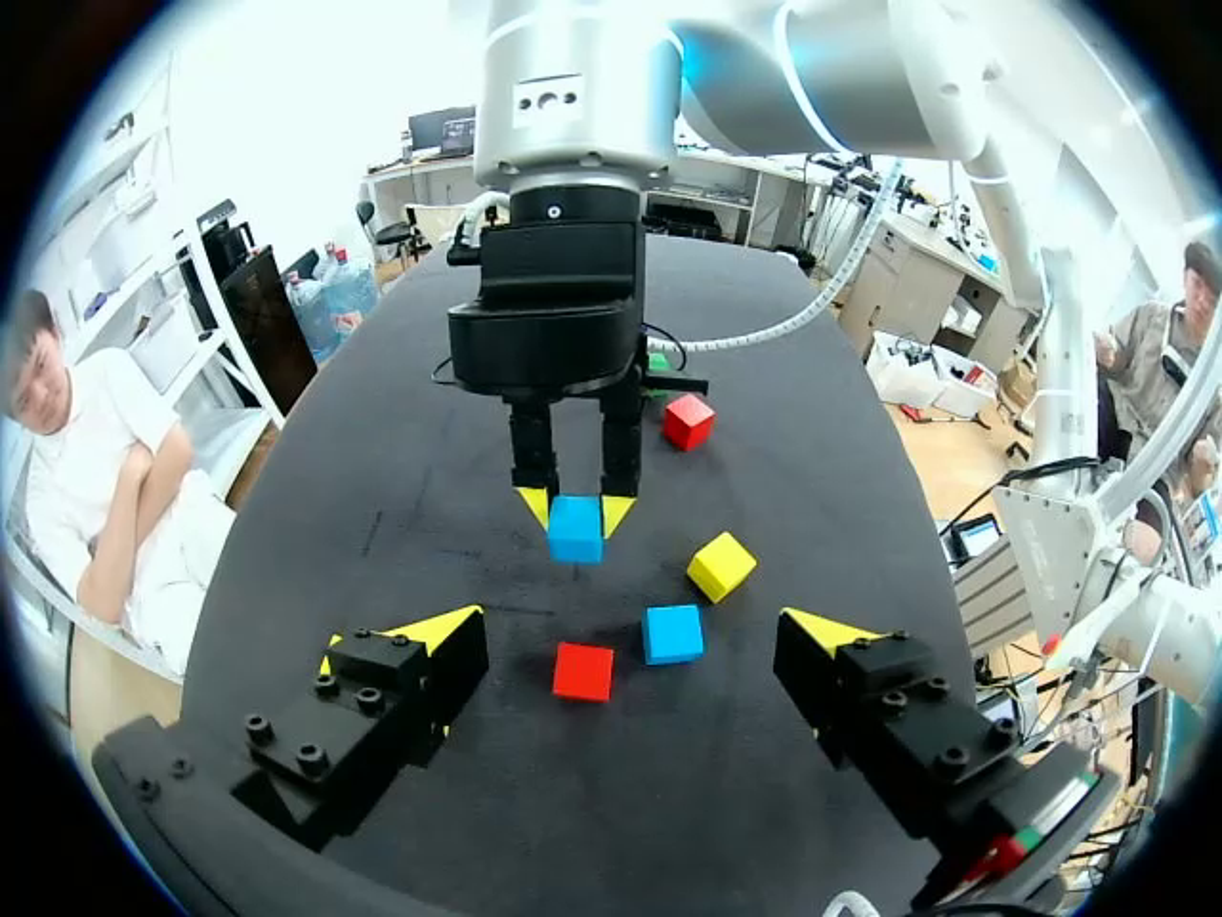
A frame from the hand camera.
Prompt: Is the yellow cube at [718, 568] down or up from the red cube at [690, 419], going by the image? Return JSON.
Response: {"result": "down"}

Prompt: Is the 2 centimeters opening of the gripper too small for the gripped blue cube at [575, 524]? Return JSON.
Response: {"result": true}

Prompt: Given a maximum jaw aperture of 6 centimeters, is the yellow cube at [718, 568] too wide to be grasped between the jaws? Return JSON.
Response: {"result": false}

